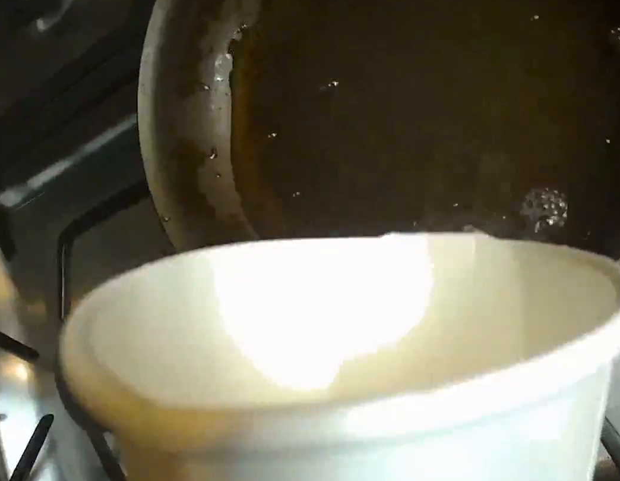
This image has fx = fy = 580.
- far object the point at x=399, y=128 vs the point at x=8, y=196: point at x=8, y=196
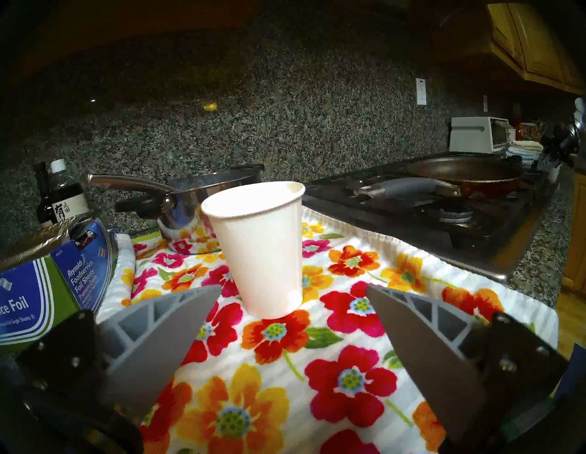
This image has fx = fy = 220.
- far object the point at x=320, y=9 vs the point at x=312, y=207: point at x=320, y=9
